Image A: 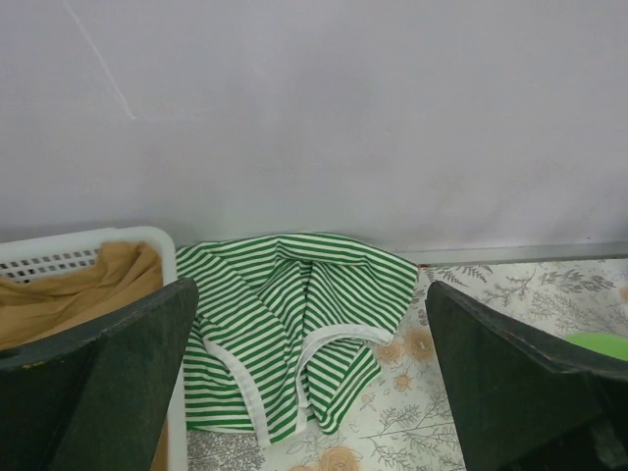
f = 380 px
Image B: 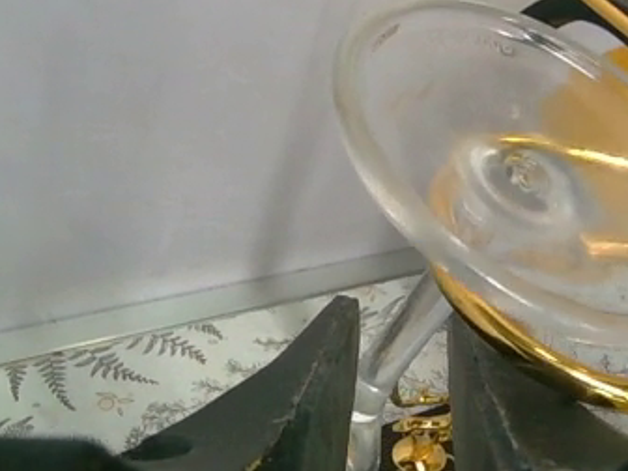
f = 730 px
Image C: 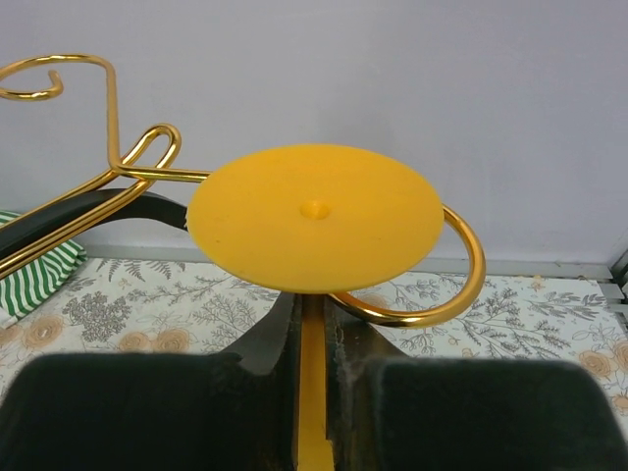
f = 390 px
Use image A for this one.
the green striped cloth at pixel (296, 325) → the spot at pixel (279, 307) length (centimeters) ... 3.2
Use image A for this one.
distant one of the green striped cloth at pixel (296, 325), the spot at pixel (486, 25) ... green striped cloth at pixel (296, 325)
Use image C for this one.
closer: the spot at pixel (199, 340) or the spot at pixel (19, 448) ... spot at pixel (19, 448)
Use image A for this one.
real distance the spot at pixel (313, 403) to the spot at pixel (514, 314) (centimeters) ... 29.3
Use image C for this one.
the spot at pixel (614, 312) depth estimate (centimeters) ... 40.9
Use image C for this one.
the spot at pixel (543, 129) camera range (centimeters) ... 35.3
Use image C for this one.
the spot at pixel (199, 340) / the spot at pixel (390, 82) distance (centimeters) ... 31.3
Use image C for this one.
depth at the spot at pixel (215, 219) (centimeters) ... 10.2
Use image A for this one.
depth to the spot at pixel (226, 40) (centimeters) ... 28.2
